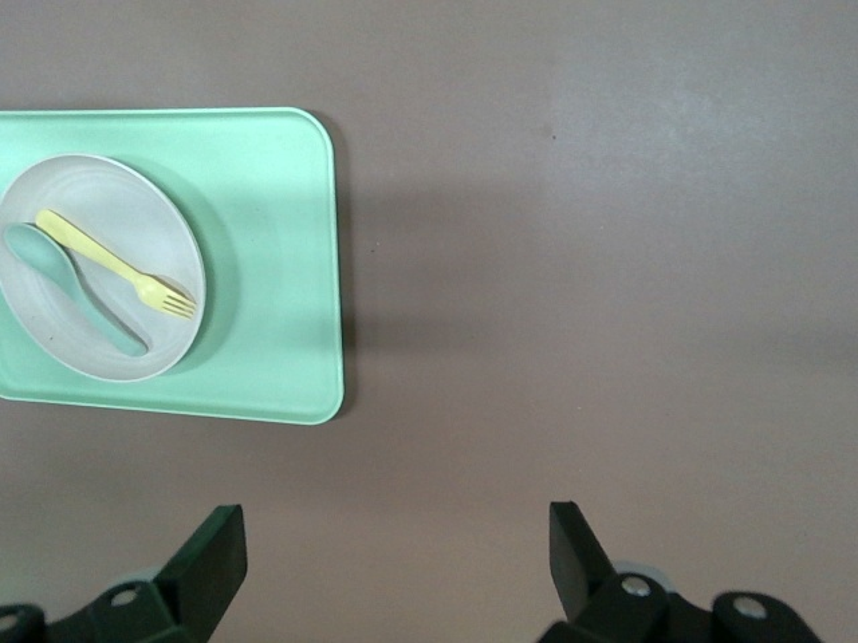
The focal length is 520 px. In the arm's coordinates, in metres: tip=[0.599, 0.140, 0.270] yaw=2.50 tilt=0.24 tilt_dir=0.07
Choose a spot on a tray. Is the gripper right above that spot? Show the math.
Tray: at (246, 173)
Where the gripper would land: (477, 306)
Gap right in the picture ≈ -0.186 m
Gap up in the picture ≈ 0.108 m
Picture right, in the arm's axes = (cos(yaw), sin(yaw)) = (cos(2.50), sin(2.50)) = (-0.801, 0.598)
Picture up, in the arm's axes = (-sin(yaw), cos(yaw)) = (-0.598, -0.801)
Move = gap right · picture right + gap up · picture up = -0.186 · (-0.801, 0.598) + 0.108 · (-0.598, -0.801) = (0.084, -0.198) m
Goal = tip + move = (0.599, 0.140) + (0.084, -0.198) = (0.683, -0.058) m
Distance to move = √(0.084² + (-0.198)²) = 0.215 m
Lined up (within 0.02 m)? 0.215 ≥ 0.02, so no
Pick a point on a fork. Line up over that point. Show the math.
Fork: at (158, 295)
Where the gripper would land: (477, 306)
Gap right in the picture ≈ -0.272 m
Gap up in the picture ≈ 0.008 m
Picture right, in the arm's axes = (cos(yaw), sin(yaw)) = (cos(2.50), sin(2.50)) = (-0.801, 0.598)
Picture up, in the arm's axes = (-sin(yaw), cos(yaw)) = (-0.598, -0.801)
Move = gap right · picture right + gap up · picture up = -0.272 · (-0.801, 0.598) + 0.008 · (-0.598, -0.801) = (0.213, -0.169) m
Goal = tip + move = (0.599, 0.140) + (0.213, -0.169) = (0.812, -0.029) m
Distance to move = √(0.213² + (-0.169)²) = 0.272 m
Already lined up (within 0.02 m)? 0.272 ≥ 0.02, so no
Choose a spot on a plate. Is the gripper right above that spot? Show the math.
Plate: at (109, 200)
Where the gripper would land: (477, 306)
Gap right in the picture ≈ -0.312 m
Gap up in the picture ≈ 0.089 m
Picture right, in the arm's axes = (cos(yaw), sin(yaw)) = (cos(2.50), sin(2.50)) = (-0.801, 0.598)
Picture up, in the arm's axes = (-sin(yaw), cos(yaw)) = (-0.598, -0.801)
Move = gap right · picture right + gap up · picture up = -0.312 · (-0.801, 0.598) + 0.089 · (-0.598, -0.801) = (0.197, -0.258) m
Goal = tip + move = (0.599, 0.140) + (0.197, -0.258) = (0.796, -0.118) m
Distance to move = √(0.197² + (-0.258)²) = 0.325 m
Lined up (within 0.02 m)? 0.325 ≥ 0.02, so no
